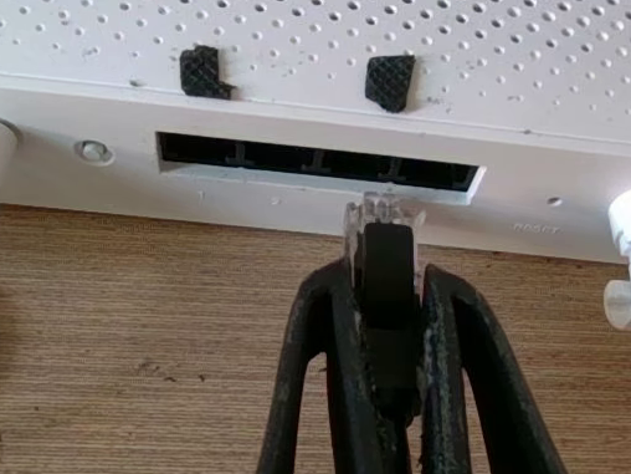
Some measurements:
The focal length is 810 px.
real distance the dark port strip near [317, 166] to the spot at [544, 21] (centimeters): 4.7
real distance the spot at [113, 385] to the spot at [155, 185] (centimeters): 3.7
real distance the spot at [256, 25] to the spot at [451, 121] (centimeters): 3.6
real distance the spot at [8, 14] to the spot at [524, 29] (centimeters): 8.7
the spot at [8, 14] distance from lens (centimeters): 13.8
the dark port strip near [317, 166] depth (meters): 0.146
